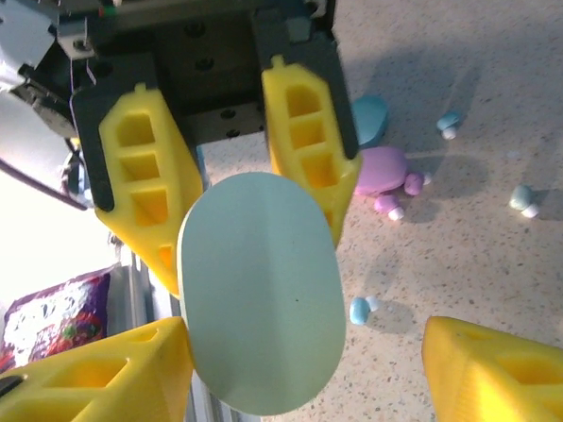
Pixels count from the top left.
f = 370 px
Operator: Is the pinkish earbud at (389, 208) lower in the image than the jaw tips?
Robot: No.
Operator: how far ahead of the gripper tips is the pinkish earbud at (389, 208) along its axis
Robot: 22.3 centimetres.
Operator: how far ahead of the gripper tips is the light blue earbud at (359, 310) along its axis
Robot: 15.7 centimetres.
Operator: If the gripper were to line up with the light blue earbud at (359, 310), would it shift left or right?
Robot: Right.
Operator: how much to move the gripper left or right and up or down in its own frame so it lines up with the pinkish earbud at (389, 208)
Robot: Right: 7.4 centimetres / down: 8.0 centimetres.
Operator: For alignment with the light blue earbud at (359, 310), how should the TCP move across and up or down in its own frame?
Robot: Right: 4.2 centimetres / down: 13.7 centimetres.
